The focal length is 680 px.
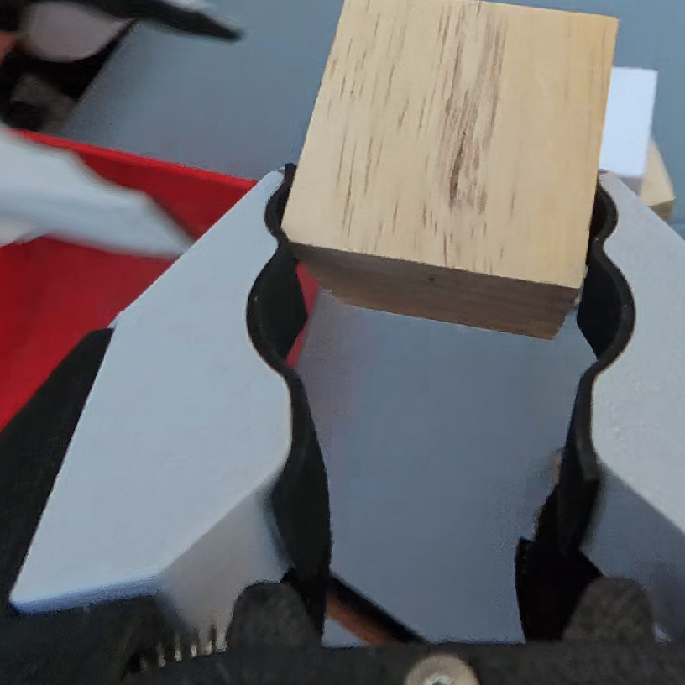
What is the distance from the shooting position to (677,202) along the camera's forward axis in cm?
38.3

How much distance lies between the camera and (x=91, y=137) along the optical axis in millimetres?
504

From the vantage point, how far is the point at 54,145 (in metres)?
0.38

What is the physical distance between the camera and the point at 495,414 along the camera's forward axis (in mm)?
406

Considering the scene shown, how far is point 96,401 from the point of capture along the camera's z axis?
8.8 cm

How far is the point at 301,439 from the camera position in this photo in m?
0.08

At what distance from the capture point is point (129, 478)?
7.9cm

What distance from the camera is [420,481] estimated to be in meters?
0.42

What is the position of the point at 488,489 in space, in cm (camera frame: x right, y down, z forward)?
(8.9, 8.3, 40.4)

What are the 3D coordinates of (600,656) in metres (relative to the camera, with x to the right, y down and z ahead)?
(0.021, 0.024, 0.055)

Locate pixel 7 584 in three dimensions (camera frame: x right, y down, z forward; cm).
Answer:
(-2.9, 2.1, 7.2)

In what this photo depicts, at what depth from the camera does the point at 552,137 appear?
0.11 metres
